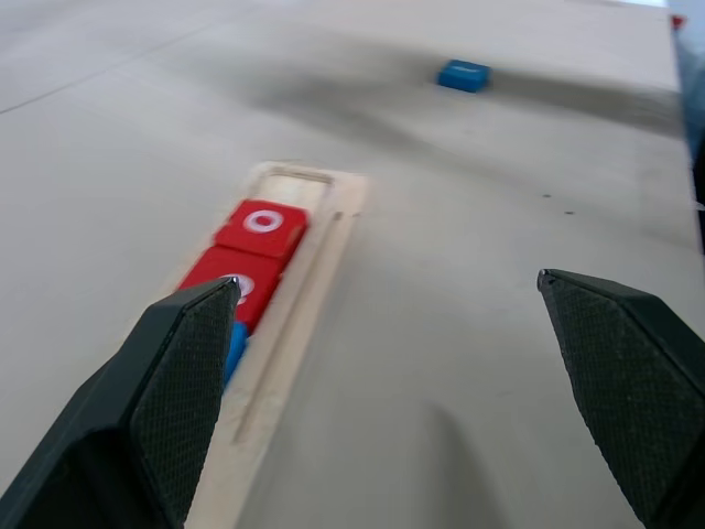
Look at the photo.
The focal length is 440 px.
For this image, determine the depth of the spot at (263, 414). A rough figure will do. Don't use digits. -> one hundred twenty-nine millimetres
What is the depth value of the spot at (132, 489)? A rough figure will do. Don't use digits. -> sixty millimetres
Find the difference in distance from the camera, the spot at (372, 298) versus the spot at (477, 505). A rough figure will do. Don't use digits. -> fifty-three millimetres
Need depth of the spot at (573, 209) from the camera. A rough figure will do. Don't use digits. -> two hundred eight millimetres
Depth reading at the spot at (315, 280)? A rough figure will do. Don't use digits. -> one hundred seventy millimetres
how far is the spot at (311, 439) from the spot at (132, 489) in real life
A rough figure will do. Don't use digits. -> sixty-nine millimetres
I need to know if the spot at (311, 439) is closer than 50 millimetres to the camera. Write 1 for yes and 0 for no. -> 0
